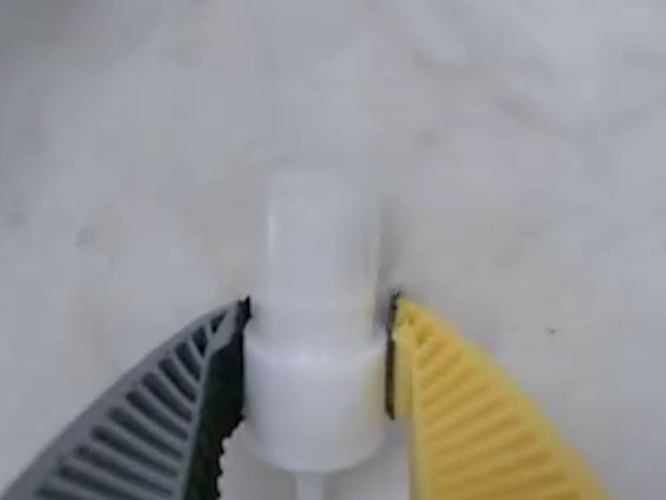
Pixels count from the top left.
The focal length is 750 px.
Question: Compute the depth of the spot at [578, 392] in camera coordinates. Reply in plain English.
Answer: From the lens, the spot at [578, 392] is about 144mm away.

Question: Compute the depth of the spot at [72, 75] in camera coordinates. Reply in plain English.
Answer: From the lens, the spot at [72, 75] is about 152mm away.

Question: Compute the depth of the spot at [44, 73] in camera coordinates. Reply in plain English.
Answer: From the lens, the spot at [44, 73] is about 154mm away.

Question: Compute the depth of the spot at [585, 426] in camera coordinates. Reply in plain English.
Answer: From the lens, the spot at [585, 426] is about 145mm away.

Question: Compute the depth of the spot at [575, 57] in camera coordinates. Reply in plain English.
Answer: From the lens, the spot at [575, 57] is about 130mm away.

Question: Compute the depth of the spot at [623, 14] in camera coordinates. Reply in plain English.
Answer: From the lens, the spot at [623, 14] is about 126mm away.

